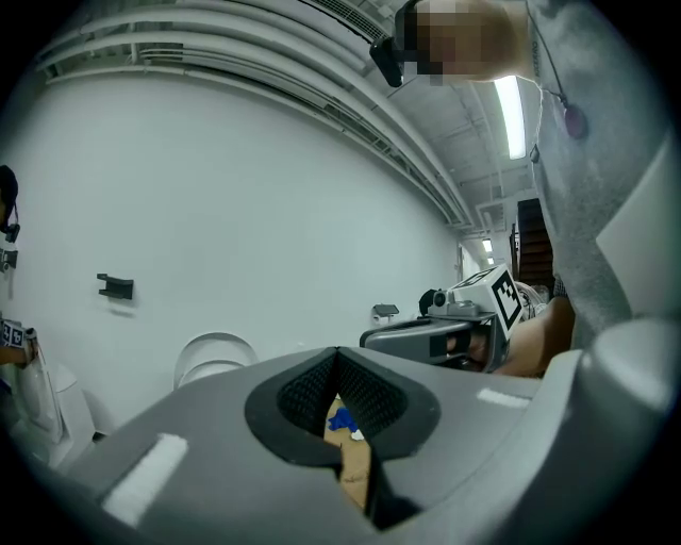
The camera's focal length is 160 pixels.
<question>Is the raised seat @ (214, 359) less than 200 millimetres out from the lens?</question>
<answer>No</answer>
<question>depth of point (438, 194)
I need it in millimetres. No need to be exact. Don't use digits.</question>
<answer>One thousand nine hundred thirteen millimetres</answer>
<question>If you measured straight from point (424, 232) to the raised seat @ (214, 359) with a ruler, what would you get in millimetres? No need to be exact. Don't use digits.</question>
<answer>Two thousand three hundred forty millimetres</answer>
<question>How far off is point (397, 343) from point (391, 218) in millimetres? No need to be exact. Don't use digits.</question>
<answer>One thousand five hundred eighty-two millimetres</answer>
